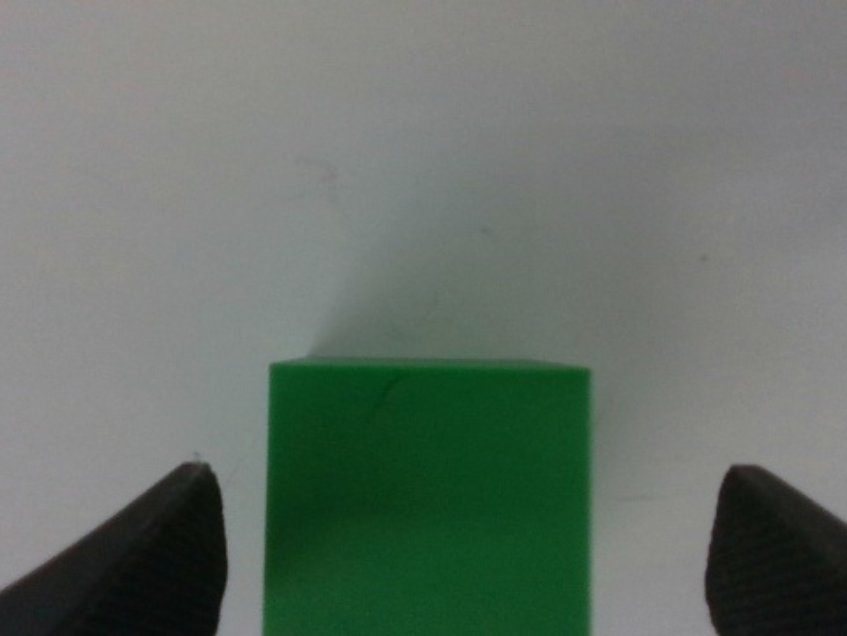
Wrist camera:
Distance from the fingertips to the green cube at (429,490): 1 cm.
